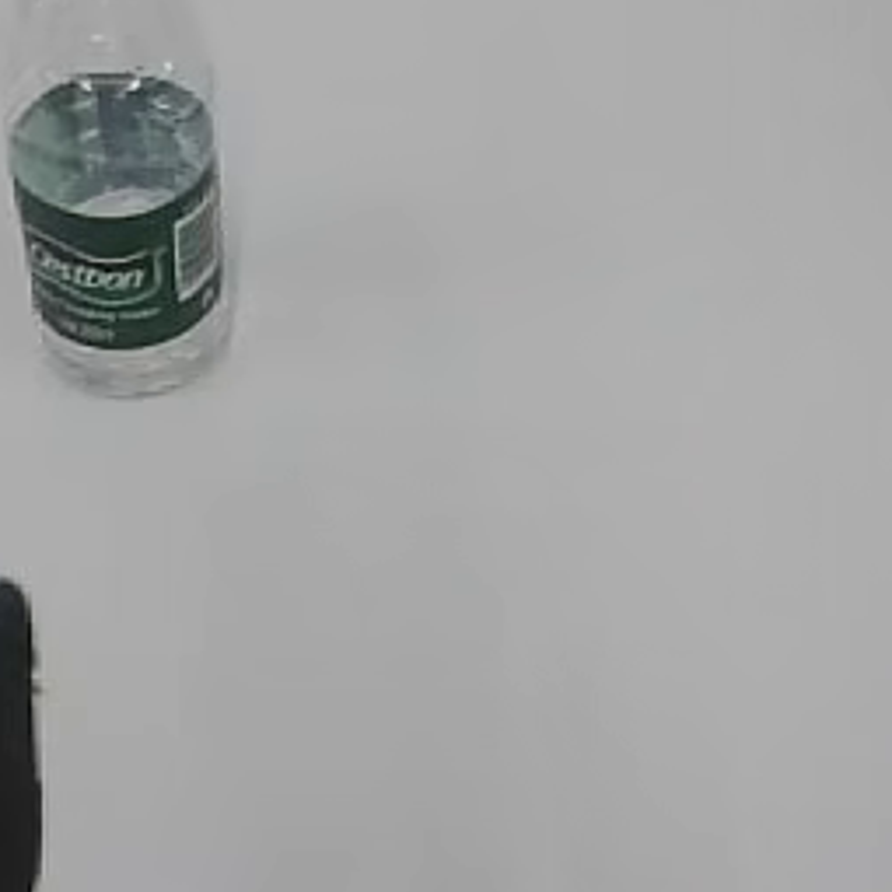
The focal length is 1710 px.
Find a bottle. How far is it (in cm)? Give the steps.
Pixel: (103, 82)
Endpoints: (9, 114), (212, 98)
Span in the image = √((212 − 9)² + (114 − 98)²) = 204 px
Physical span ≈ 5.2 cm
Depth = focal length × physical span ÷ span in the image = 1710 × 5.2 ÷ 204 = 43.6 cm
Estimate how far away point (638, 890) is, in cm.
39.4
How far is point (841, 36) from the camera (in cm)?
65.0
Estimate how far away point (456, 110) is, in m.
0.601
